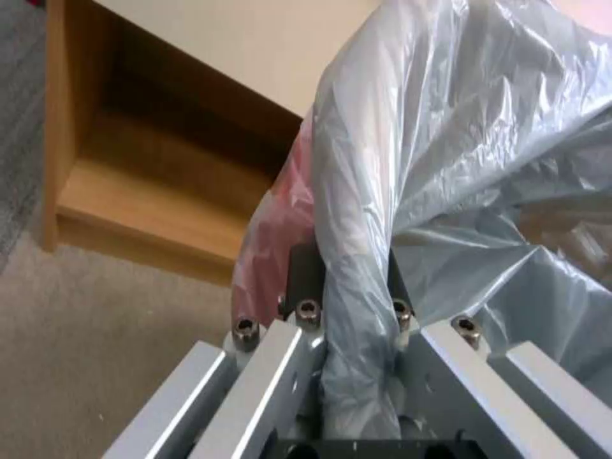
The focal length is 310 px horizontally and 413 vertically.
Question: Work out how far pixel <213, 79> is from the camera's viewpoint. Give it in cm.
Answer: 60.7 cm

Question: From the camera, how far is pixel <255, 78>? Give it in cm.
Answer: 27.6 cm

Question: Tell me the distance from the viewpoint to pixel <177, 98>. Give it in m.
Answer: 0.609 m

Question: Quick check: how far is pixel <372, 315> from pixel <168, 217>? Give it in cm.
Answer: 42.6 cm

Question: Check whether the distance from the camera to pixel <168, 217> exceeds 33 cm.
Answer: yes

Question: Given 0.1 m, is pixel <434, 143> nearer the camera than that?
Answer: no

